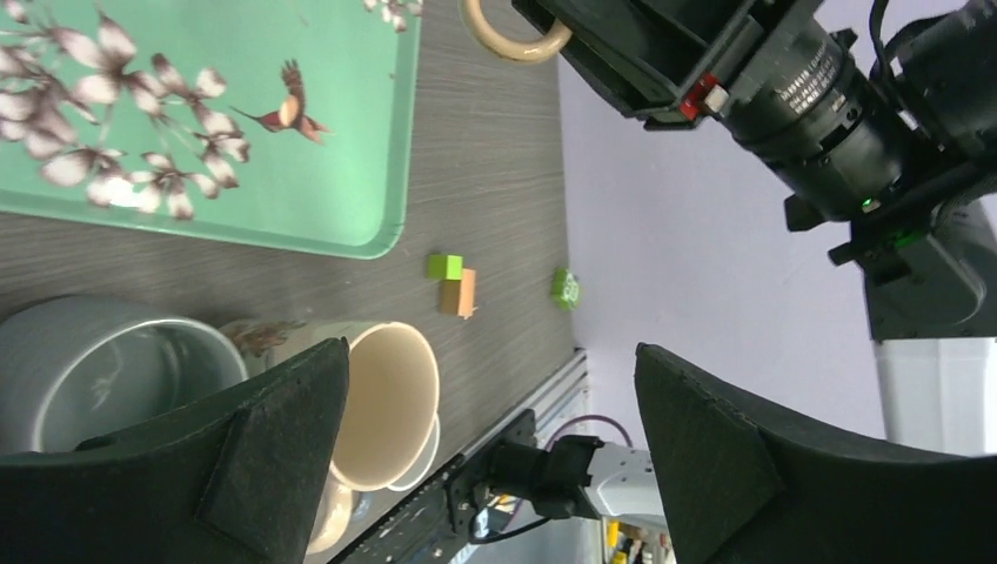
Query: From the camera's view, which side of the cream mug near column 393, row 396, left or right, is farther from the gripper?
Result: left
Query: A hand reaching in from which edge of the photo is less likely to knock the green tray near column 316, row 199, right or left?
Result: right
